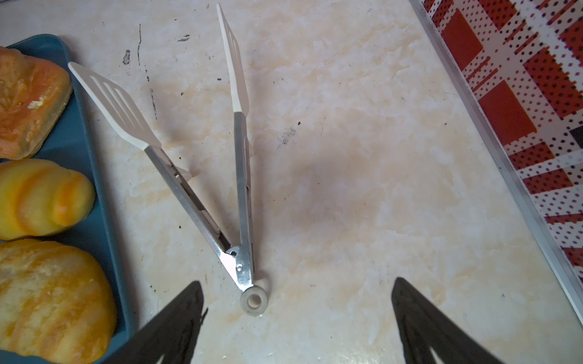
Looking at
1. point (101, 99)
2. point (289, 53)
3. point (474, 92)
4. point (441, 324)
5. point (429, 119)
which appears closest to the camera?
point (441, 324)

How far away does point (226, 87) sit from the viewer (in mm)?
244

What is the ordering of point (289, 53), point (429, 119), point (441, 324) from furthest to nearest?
point (289, 53), point (429, 119), point (441, 324)

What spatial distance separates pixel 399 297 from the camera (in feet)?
0.283

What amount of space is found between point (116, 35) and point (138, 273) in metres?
0.286

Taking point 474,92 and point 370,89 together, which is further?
point 474,92

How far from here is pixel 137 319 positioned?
18.3 centimetres

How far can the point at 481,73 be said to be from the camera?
26.5 cm

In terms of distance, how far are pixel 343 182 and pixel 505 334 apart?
7.04 inches

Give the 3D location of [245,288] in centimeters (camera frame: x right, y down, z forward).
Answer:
(-4.3, 8.8, 17.4)

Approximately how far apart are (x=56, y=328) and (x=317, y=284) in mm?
203

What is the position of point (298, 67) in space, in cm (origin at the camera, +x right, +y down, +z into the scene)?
(0.4, -12.5, 24.7)

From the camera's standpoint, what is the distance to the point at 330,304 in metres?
0.181

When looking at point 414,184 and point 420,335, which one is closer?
point 420,335

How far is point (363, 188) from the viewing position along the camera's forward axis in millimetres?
207

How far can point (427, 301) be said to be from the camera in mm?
74

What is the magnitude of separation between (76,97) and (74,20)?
0.457 feet

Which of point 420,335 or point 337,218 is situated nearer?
point 420,335

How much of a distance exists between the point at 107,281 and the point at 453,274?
0.315 m

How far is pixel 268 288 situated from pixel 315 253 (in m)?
0.053

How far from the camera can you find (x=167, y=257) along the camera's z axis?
196 mm

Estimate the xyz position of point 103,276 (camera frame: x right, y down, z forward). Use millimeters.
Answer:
(-174, 83, 184)

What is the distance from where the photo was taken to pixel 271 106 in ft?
0.770
